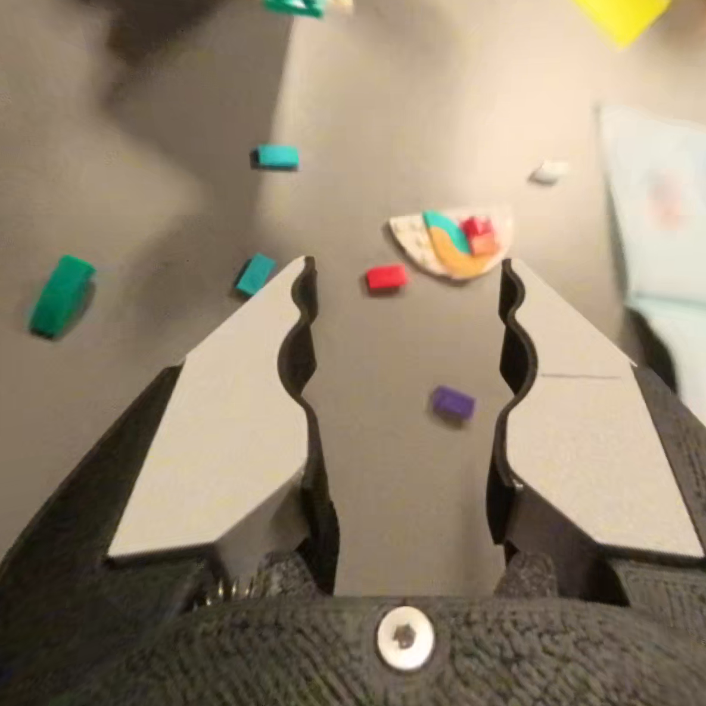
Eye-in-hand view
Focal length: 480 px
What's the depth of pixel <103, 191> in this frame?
18.0 centimetres.
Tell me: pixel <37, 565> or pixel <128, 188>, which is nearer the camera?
Pixel <37, 565>.
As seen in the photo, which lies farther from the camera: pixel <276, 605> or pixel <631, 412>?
Pixel <631, 412>.
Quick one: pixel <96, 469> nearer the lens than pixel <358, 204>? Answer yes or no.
Yes.
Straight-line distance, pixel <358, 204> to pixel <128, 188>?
8.7 centimetres.
